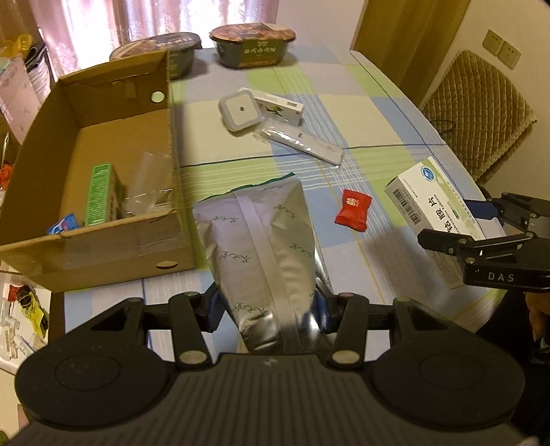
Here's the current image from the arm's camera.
[request] Which is the far one, the checked green-blue-white tablecloth seen at <373, 112> or pixel <94, 132>? Answer in a sentence.
[reply] The farther one is the checked green-blue-white tablecloth seen at <373, 112>.
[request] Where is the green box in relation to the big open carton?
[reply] The green box is inside the big open carton.
[request] Not the pixel distance, the real one: how far is pixel <251, 272> from pixel <94, 132> (meters)? Answer in a sentence.
[reply] I'd say 0.464 m.
[request] How far would I have to move to get from pixel <129, 310> to the checked green-blue-white tablecloth seen at <373, 112> in a straight line (meters)? Answer in a sentence.
[reply] I'd say 0.605 m.
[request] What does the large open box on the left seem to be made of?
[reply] It seems to be made of brown cardboard.
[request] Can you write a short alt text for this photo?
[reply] A robot's view of a table with a checked cloth, a cardboard box and several small packages, with a black gripper holding a white box on the right.
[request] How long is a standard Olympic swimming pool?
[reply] A standard Olympic swimming pool is 50 metres long.
